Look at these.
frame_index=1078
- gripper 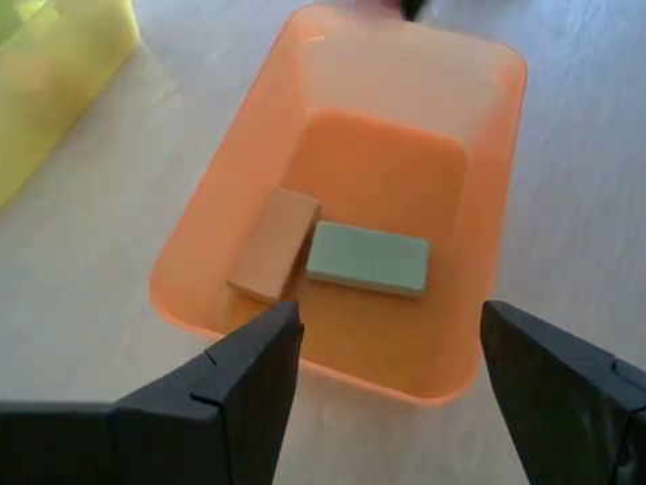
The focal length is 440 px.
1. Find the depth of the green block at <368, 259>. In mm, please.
222 mm
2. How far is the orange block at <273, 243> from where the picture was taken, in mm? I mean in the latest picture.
225 mm
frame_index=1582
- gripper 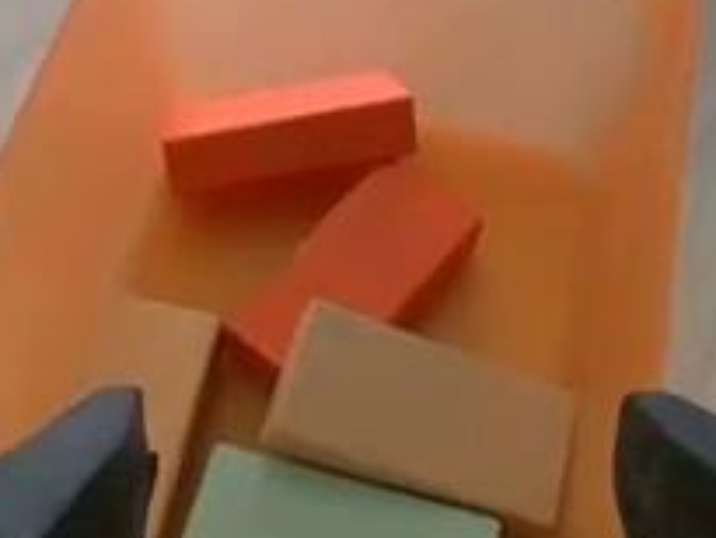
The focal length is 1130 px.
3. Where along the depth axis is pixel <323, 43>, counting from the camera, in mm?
283 mm
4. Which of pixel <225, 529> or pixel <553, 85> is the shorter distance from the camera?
Pixel <225, 529>
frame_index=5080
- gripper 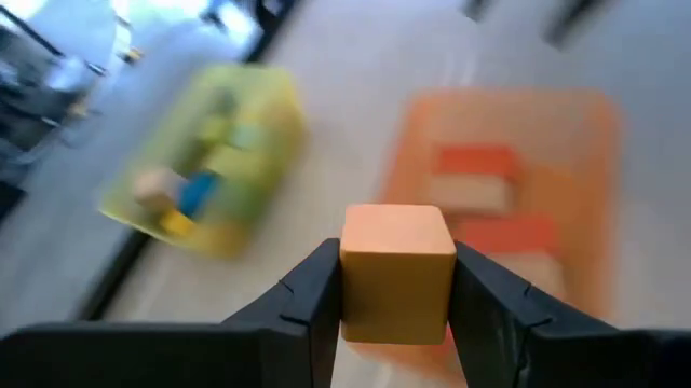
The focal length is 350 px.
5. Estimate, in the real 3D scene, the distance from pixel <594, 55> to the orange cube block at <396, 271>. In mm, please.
329 mm
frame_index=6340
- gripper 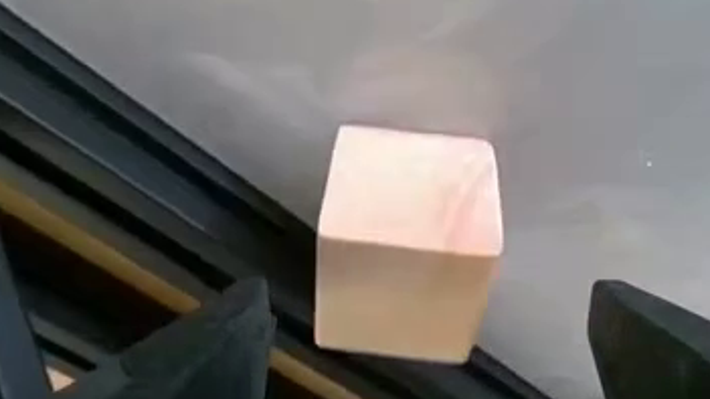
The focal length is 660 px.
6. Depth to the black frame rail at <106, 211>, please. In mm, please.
130 mm
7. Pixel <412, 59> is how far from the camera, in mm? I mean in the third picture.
376 mm
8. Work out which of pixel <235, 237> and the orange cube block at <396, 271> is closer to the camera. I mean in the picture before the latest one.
The orange cube block at <396, 271>
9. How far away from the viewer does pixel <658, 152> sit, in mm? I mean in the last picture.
129 mm
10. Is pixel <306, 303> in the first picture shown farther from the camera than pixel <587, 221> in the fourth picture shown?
Yes
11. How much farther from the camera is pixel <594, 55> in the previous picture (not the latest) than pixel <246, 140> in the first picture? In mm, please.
91 mm
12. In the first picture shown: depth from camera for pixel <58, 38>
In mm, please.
254 mm
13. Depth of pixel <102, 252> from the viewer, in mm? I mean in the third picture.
1661 mm
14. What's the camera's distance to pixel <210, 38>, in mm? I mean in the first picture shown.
321 mm
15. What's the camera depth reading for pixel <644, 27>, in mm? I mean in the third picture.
301 mm
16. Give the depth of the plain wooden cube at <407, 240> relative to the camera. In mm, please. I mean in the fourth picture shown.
105 mm
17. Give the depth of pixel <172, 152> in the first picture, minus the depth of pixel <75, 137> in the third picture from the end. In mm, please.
40 mm
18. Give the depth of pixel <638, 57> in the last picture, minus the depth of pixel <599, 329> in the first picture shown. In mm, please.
-106 mm
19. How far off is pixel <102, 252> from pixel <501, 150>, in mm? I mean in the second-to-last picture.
1930 mm
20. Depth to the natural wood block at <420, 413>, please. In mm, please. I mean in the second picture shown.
236 mm
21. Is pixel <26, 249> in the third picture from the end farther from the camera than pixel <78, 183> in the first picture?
No
